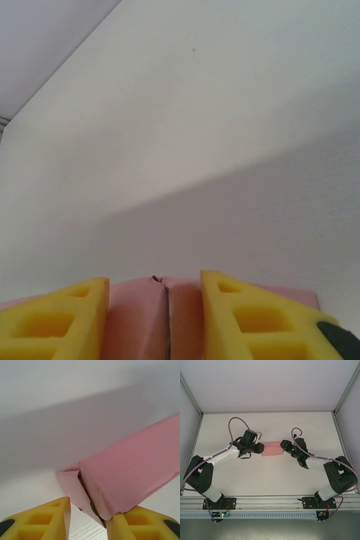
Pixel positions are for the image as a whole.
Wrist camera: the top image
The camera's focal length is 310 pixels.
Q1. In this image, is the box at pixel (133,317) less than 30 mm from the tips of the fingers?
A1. yes

